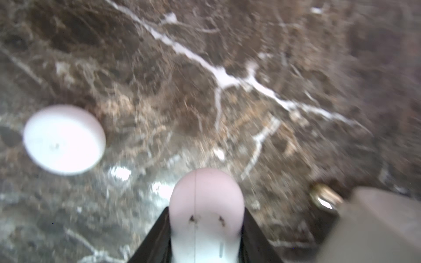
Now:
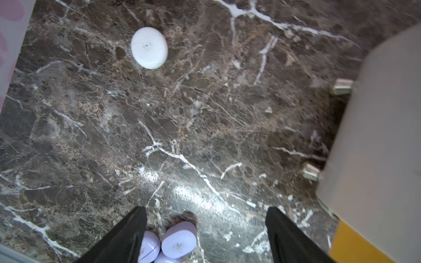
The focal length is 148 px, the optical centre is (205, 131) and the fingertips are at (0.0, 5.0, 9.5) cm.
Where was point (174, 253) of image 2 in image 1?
out of view
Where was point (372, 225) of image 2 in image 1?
out of view
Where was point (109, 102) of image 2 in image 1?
[6, 210]
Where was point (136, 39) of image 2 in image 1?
[34, 134]
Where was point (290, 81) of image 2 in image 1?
[286, 172]
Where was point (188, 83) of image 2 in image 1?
[145, 179]
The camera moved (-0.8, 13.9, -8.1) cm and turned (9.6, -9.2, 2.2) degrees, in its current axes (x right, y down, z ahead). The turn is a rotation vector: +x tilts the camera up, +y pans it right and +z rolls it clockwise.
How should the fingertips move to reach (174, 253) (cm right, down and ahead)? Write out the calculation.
In image 1: out of view, so can't triangulate
Depth ~ 23.7 cm
Right of the camera ~ -5.0 cm
Down from the camera ~ 18.5 cm
From the fingertips = (right, down, depth) - fingertips = (-5.0, 18.5, 23.7) - (0.0, 5.0, 9.5) = (-5.0, 13.5, 14.2) cm
Between the fingers? no
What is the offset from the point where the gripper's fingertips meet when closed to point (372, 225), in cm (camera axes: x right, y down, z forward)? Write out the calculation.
In image 1: out of view, so can't triangulate
Depth ~ 11.6 cm
Right of the camera ~ 13.2 cm
Down from the camera ~ 7.0 cm
From the fingertips = (right, down, depth) - fingertips = (13.2, 7.0, 11.6) - (0.0, 5.0, 9.5) = (13.2, 2.0, 2.1) cm
Between the fingers? no
